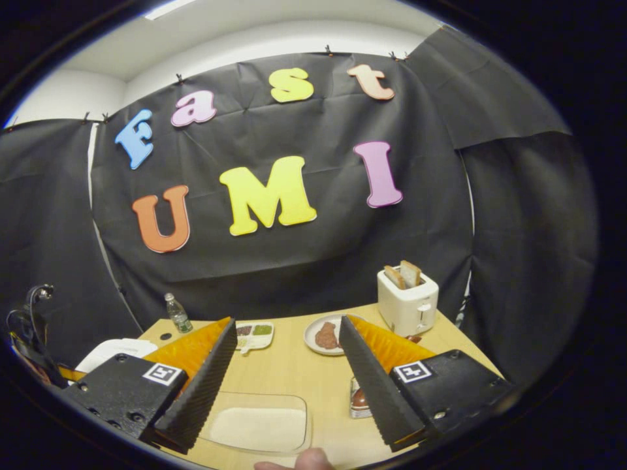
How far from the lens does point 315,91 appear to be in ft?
2.52

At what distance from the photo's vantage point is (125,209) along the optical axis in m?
0.69

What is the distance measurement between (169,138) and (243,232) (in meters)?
0.64

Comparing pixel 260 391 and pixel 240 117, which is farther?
pixel 240 117

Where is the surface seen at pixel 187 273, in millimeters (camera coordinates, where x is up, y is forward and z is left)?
(-194, 783, 544)

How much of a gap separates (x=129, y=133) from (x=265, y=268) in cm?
107.1

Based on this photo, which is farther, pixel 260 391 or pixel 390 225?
pixel 390 225

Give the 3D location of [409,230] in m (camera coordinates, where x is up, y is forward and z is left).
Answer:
(0.026, 0.858, -0.424)

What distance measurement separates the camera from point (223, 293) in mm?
814

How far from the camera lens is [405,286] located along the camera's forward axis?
0.58m

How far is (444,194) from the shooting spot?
83.7cm

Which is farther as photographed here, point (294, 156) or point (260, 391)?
point (294, 156)

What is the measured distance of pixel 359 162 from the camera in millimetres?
816

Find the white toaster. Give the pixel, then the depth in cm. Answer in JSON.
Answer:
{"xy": [407, 301], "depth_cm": 46.8}

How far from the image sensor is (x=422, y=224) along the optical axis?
857 millimetres

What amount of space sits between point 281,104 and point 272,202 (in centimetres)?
51.8

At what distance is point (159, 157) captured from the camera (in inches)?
27.99

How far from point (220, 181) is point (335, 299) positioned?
0.75 meters
